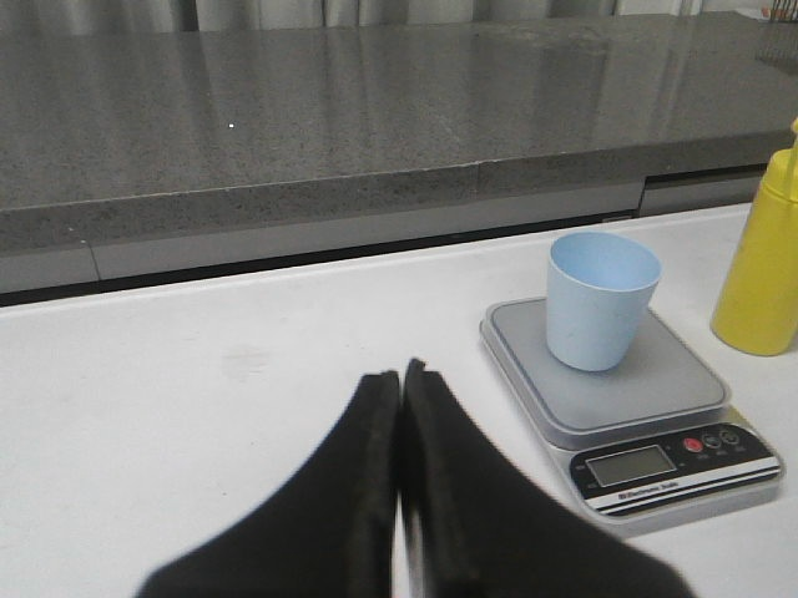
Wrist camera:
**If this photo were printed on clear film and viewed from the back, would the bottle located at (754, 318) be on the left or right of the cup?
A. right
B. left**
B

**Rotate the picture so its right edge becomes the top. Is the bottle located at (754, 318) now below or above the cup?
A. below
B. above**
B

